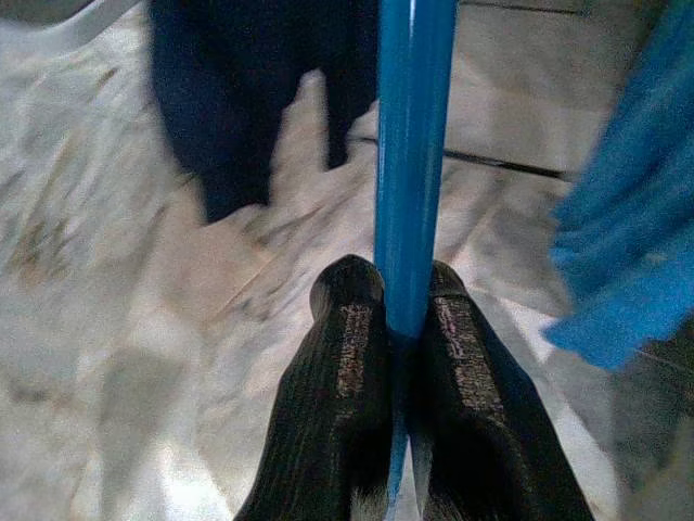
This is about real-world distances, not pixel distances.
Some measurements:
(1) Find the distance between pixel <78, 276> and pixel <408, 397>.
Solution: Around 104.2 centimeters.
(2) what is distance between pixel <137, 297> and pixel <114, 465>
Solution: Around 31.5 centimeters.
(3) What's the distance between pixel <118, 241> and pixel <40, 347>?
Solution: Around 26.0 centimeters.
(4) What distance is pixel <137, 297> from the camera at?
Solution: Around 91.3 centimeters.
